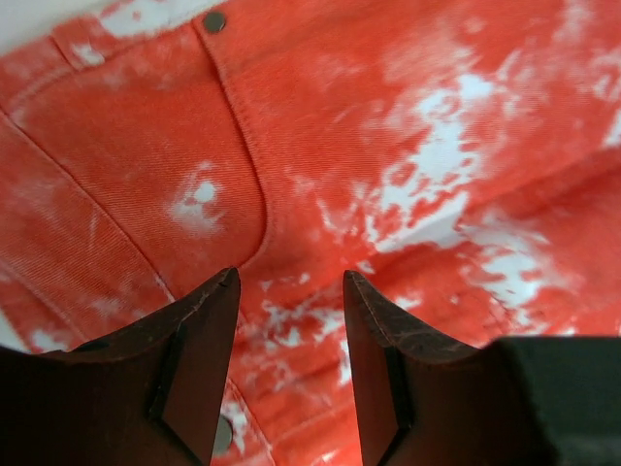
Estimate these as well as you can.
From where the picture was taken, the spot at [158, 148] is about 153 mm away.
As far as I can tell, the trousers seen at [388, 147] are 166 mm from the camera.
From the trousers seen at [388, 147] to the spot at [181, 242] it is 99 mm.
Measured from the camera, the spot at [181, 242] is 164 mm away.
